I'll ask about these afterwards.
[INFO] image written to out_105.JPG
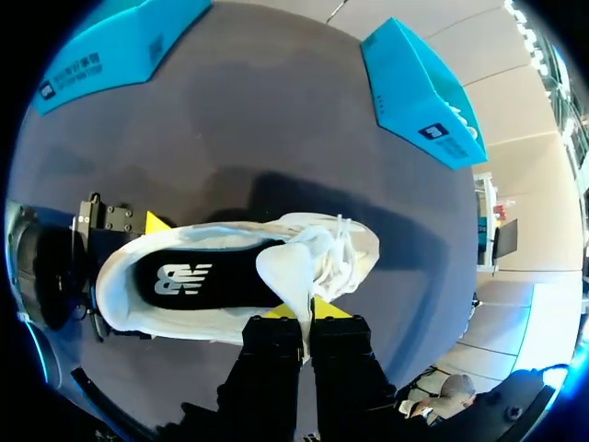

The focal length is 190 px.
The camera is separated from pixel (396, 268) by 13 in.
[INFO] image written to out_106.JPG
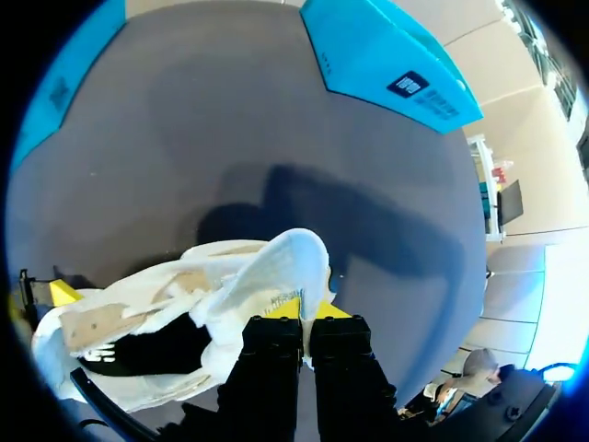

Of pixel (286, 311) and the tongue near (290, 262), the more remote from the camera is the tongue near (290, 262).
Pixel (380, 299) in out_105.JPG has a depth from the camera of 12 in.
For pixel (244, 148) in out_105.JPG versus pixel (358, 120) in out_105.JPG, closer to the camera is pixel (244, 148) in out_105.JPG.
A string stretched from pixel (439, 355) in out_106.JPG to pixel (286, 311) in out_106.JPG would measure 20 in.
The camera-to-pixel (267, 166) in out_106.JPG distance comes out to 7 in.
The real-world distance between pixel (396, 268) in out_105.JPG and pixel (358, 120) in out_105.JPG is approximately 11 in.
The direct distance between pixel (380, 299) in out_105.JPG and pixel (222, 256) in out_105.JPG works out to 10 in.
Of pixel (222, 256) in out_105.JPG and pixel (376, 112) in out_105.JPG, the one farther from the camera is pixel (376, 112) in out_105.JPG.
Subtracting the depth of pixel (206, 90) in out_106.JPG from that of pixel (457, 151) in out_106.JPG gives 10 in.
